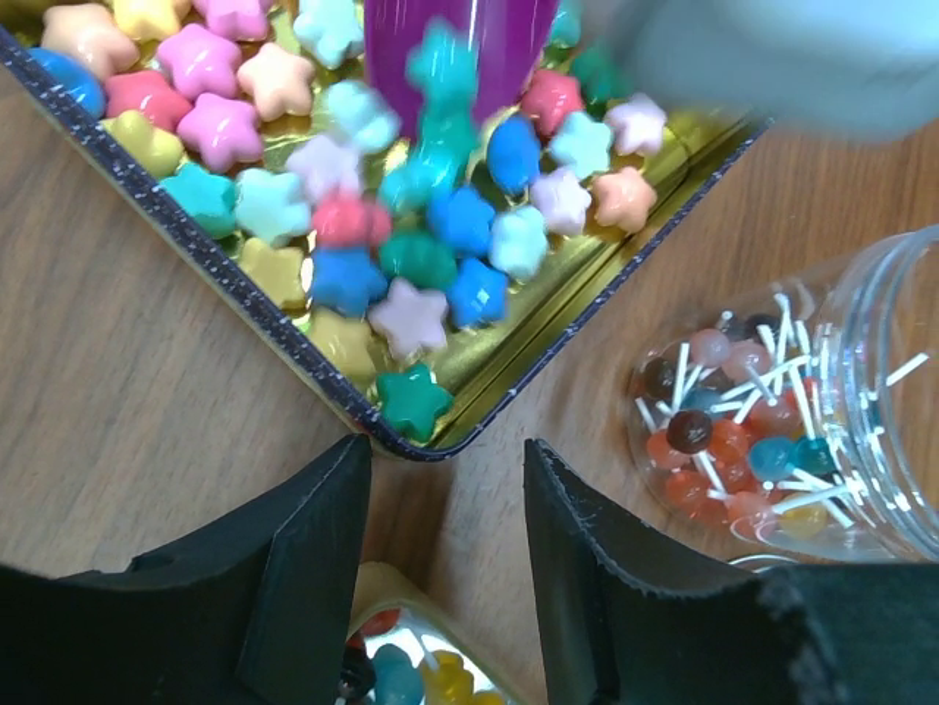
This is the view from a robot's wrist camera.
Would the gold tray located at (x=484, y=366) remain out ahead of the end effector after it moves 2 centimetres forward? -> Yes.
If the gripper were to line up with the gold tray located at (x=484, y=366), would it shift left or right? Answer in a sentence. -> From the hand's current position, the gold tray located at (x=484, y=366) is to the right.
